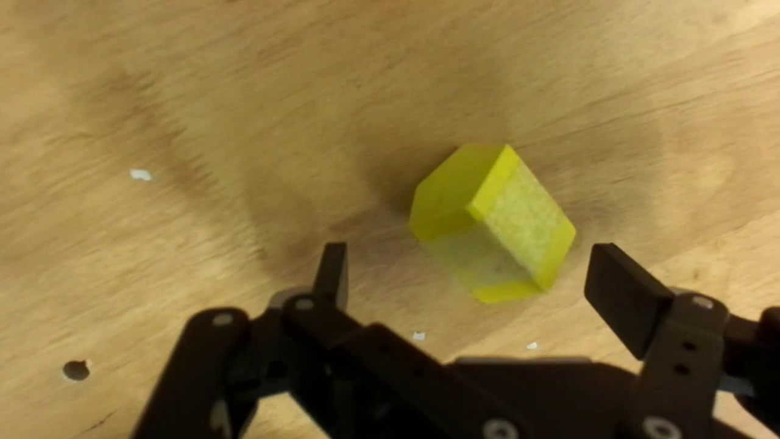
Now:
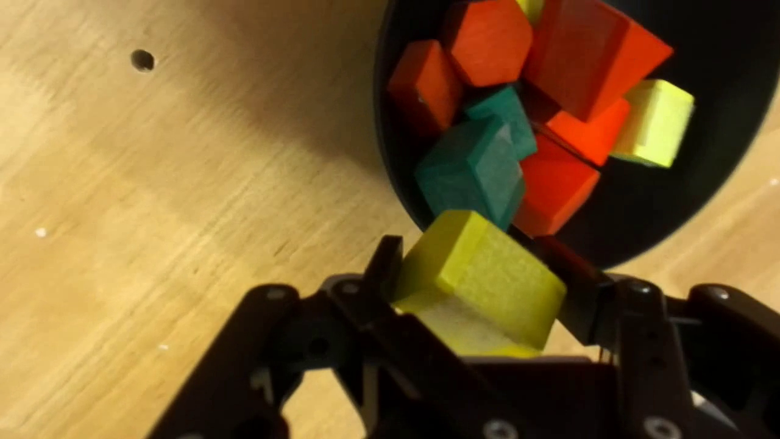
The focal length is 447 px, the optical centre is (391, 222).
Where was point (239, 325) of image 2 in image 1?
on the gripper
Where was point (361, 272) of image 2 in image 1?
on the gripper
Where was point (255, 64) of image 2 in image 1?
out of view
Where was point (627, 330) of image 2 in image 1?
on the gripper
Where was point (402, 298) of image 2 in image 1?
moved
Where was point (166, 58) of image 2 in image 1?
out of view
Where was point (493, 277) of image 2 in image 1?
moved
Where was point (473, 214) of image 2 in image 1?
moved
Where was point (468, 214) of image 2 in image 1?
moved
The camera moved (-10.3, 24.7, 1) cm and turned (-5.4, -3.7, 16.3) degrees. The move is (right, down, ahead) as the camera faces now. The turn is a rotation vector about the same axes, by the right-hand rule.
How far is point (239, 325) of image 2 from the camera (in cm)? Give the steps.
In image 1: it moves with the camera, so can't triangulate
Estimated depth ≈ 10.3 cm
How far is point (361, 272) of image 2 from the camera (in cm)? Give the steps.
In image 1: it moves with the camera, so can't triangulate
Estimated depth ≈ 13.1 cm
